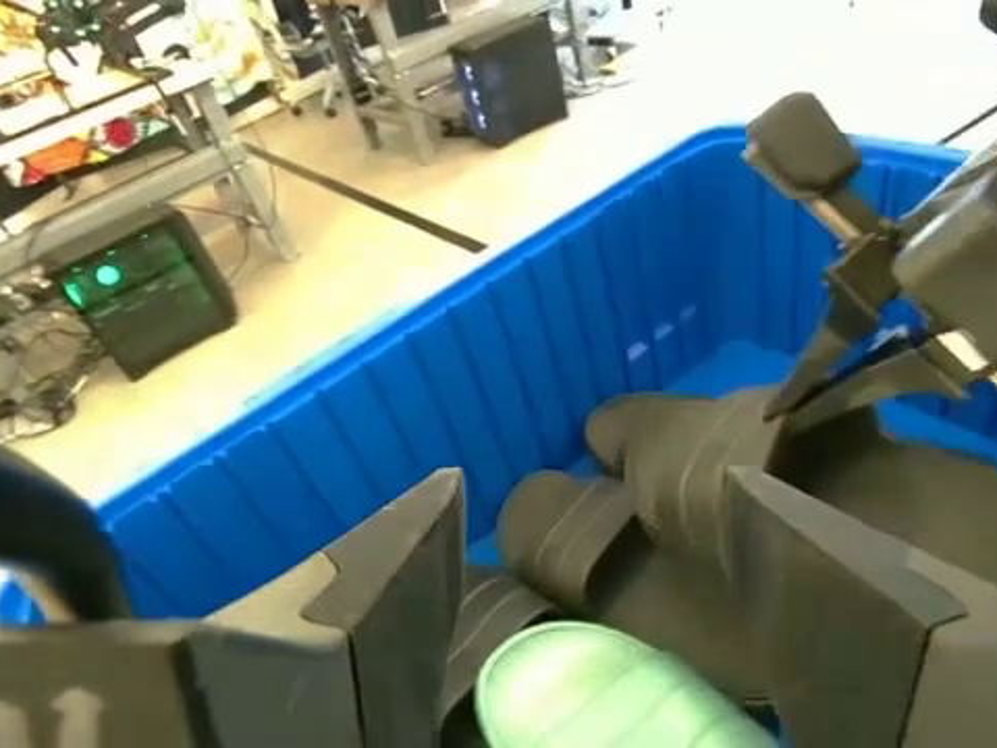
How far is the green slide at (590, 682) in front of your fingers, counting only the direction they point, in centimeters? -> Roughly 16.3 cm
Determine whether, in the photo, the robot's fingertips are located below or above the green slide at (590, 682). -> Above
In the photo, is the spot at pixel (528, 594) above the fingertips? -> No
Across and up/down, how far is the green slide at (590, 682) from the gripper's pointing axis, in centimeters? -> Right by 1.7 cm and down by 19.7 cm
